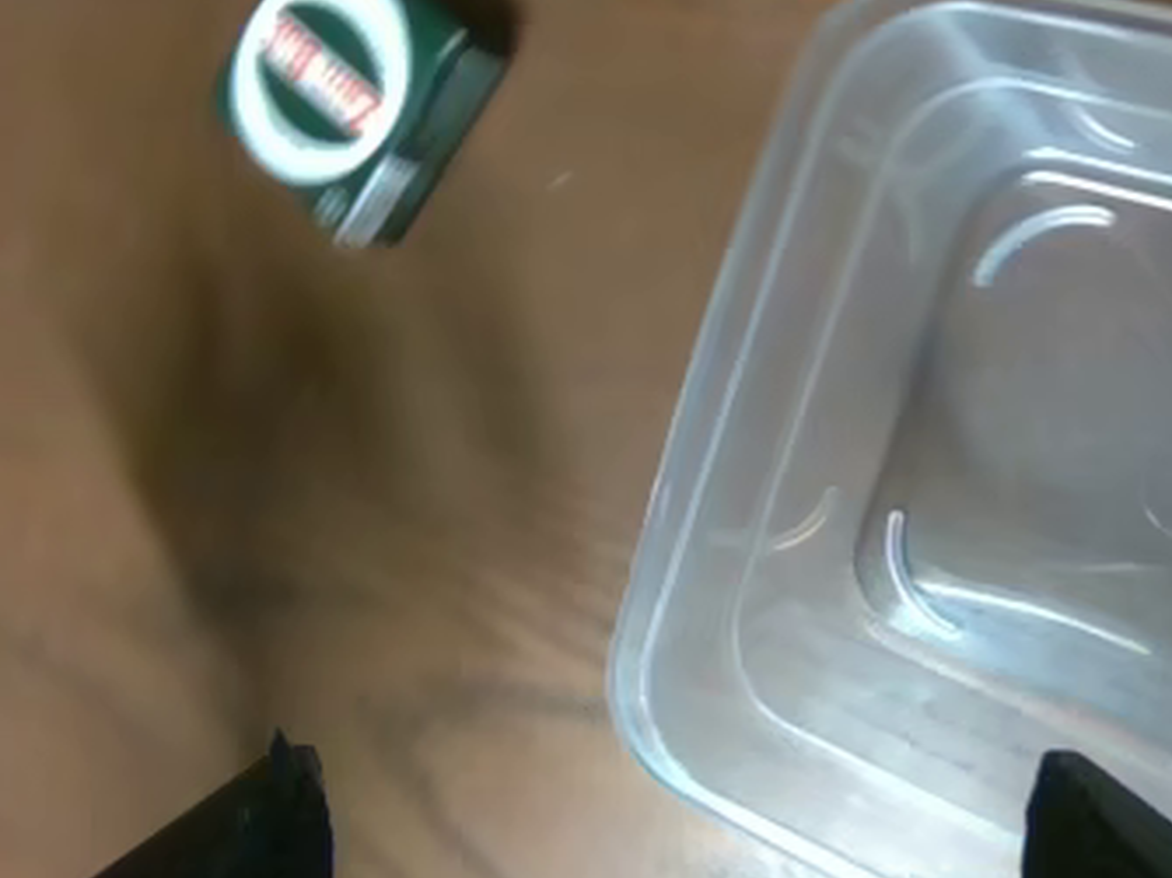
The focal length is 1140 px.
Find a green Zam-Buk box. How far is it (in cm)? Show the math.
Position in the image: (362, 75)
Endpoints: (245, 29), (449, 158)
Apparent size = √((449 - 245)² + (158 - 29)²) = 241 px
Actual size ≈ 6.2 cm
Distance from the camera = focal length · actual size / apparent size = 1140 · 6.2 / 241 = 29.3 cm
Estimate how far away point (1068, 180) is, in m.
0.24
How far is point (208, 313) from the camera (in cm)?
34.1
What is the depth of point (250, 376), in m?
0.34
